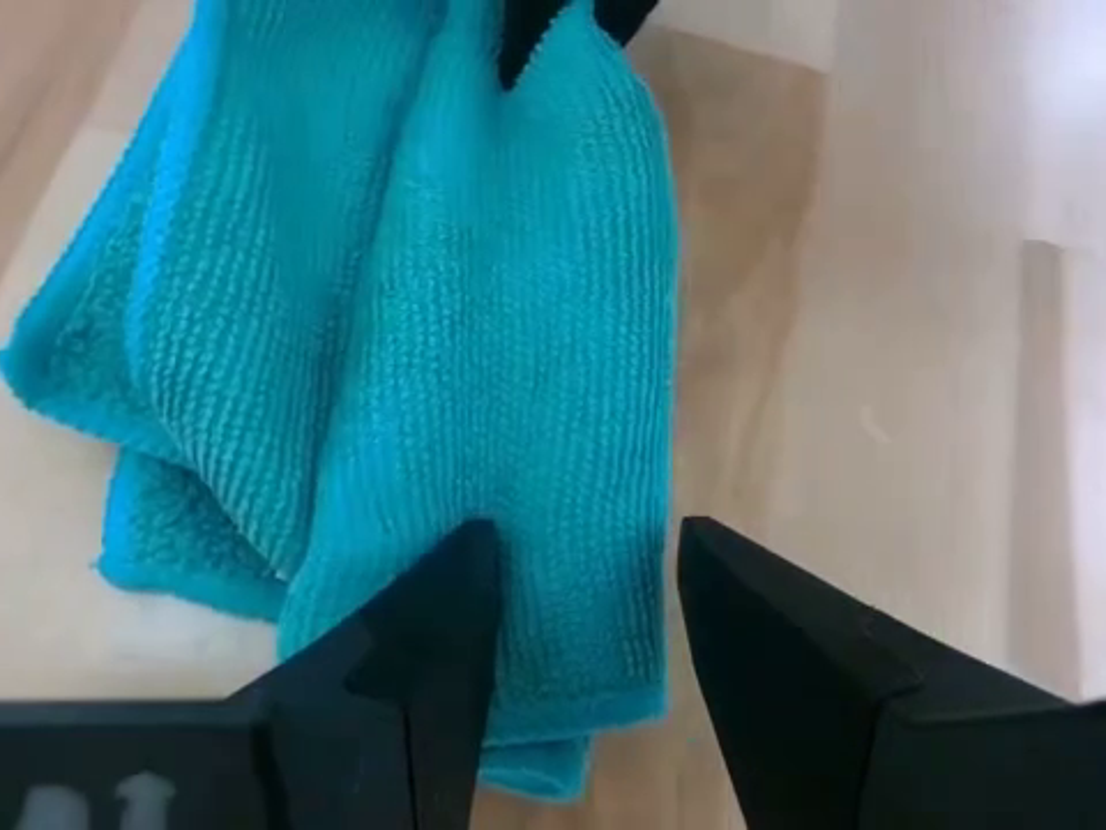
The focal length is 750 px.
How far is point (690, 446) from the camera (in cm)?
13.5
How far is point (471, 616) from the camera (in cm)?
8.0
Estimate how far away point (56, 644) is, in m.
0.110
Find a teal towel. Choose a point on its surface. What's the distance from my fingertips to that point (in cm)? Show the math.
Where the fingertips would meet: at (582, 551), depth ~ 11.0 cm
Teal towel: at (351, 314), depth ~ 11.9 cm
Forward = object depth - fingertip depth = 11.9 - 11.0 = 0.9 cm
Right of the fingertips ~ -3.6 cm
Down from the fingertips ~ -3.6 cm
Distance = sqrt(forward**2 + right**2 + down**2) = sqrt(0.9**2 + (-3.6)**2 + (-3.6)**2) = 5.2 cm
